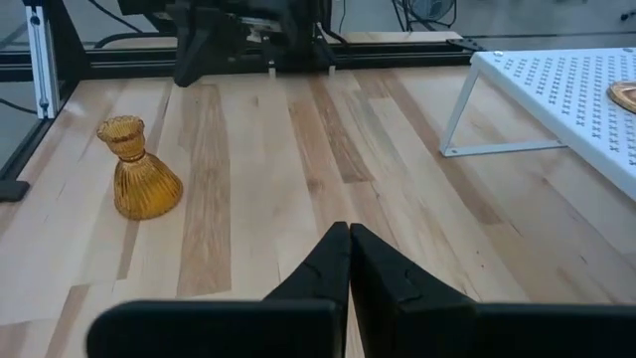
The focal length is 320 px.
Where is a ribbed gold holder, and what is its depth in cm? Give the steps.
Pixel: (149, 187)
Endpoints: (129, 117), (154, 217)
Span in the image = √((154 - 129)² + (217 - 117)²) = 103 px
Physical span ≈ 9.9 cm
Distance from the camera = focal length × physical span / span in the image = 320 × 9.9 / 103 = 30.8 cm
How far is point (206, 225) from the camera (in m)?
0.321
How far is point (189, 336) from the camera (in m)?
0.035
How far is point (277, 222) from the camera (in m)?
0.331
